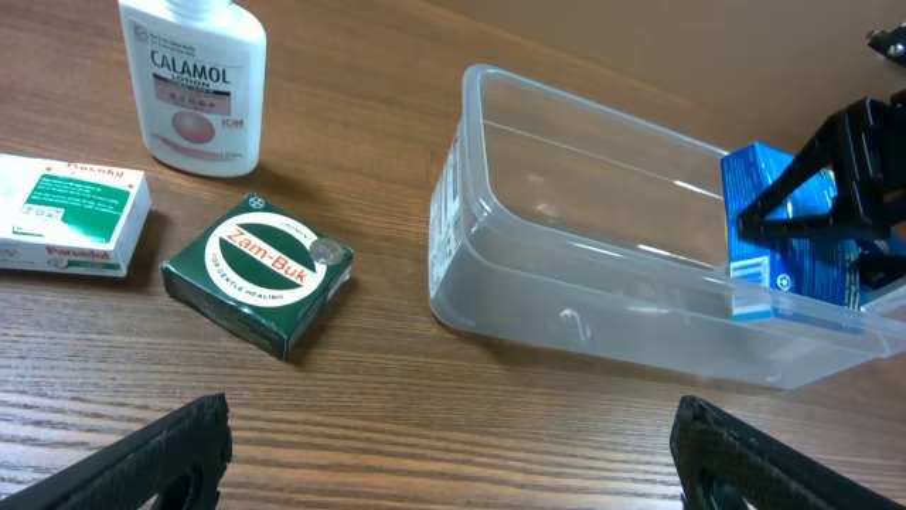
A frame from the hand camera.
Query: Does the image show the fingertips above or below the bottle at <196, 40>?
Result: Below.
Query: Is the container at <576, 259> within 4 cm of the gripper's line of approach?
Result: No.
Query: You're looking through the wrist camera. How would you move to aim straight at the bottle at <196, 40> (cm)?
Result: 11.7 cm left, 6.9 cm up.
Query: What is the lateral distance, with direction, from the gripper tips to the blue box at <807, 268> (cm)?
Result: 21.9 cm right.
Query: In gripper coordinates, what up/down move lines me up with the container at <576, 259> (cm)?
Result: 2.2 cm down.
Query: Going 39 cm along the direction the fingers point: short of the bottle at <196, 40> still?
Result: No.
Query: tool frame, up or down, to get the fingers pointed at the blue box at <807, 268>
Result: Down.
